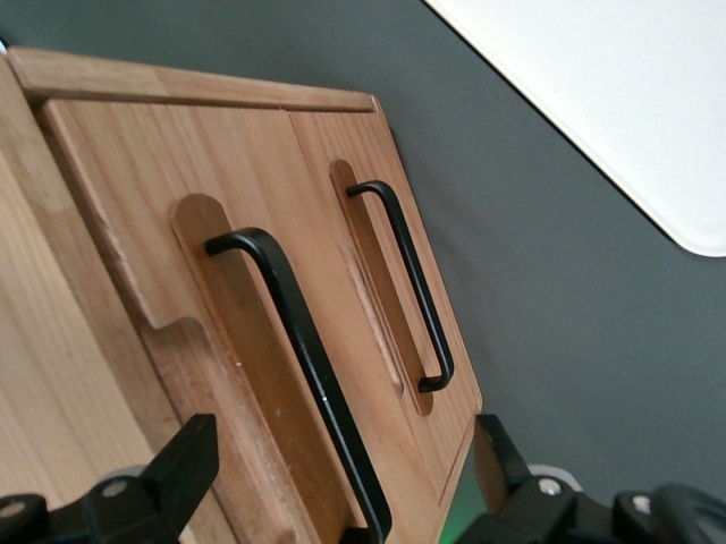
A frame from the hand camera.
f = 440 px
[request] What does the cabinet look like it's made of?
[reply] It looks like it's made of light-coloured wood.
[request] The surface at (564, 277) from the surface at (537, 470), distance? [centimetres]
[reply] About 33 cm apart.
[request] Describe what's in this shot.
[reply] A tilted close-up shows a wooden cabinet with two bar pulls, black gripper parts along the bottom edge, a grey background and a white panel at upper right.
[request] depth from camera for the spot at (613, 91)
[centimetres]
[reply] About 34 cm.
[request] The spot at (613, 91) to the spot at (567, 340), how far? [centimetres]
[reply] About 22 cm, straight-line.
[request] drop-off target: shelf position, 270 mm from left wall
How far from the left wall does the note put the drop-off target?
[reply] The note puts it 270 mm from the left wall.
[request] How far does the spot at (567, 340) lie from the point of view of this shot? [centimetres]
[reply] 42 cm.
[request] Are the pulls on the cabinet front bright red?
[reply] No, they're black.
